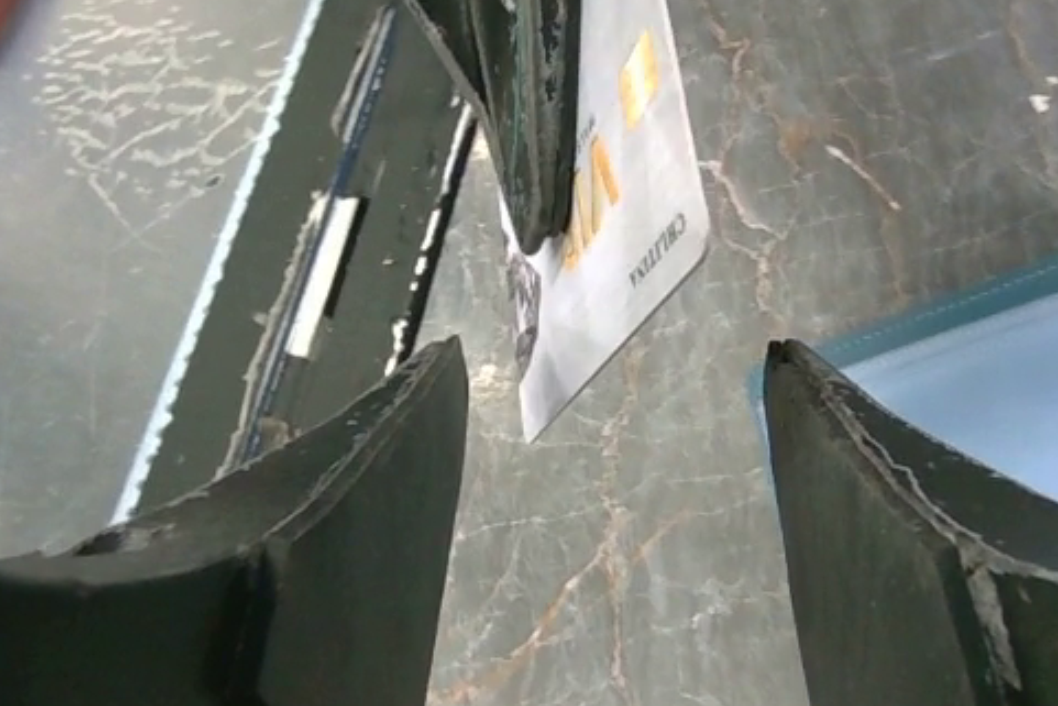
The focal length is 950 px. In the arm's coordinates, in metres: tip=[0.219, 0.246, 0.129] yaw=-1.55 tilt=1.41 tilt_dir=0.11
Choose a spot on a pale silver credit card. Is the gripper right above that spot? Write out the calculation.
Pale silver credit card: pixel (603, 273)
Where the gripper would land: (612, 356)
Error right in the image ≈ 0.010 m
Error up in the image ≈ 0.002 m
Image right, in the arm's axes = (cos(yaw), sin(yaw)) = (cos(-1.55), sin(-1.55)) = (0.021, -1.000)
Image up, in the arm's axes = (-sin(yaw), cos(yaw)) = (1.000, 0.021)
Move = error right × image right + error up × image up = 0.010 × (0.021, -1.000) + 0.002 × (1.000, 0.021) = (0.002, -0.010) m
New position = tip + move = (0.219, 0.246) + (0.002, -0.010) = (0.221, 0.236) m
Length of the move = √(0.002² + (-0.010)²) = 0.010 m
Lined up (within 0.02 m)? 0.010 < 0.02, so yes
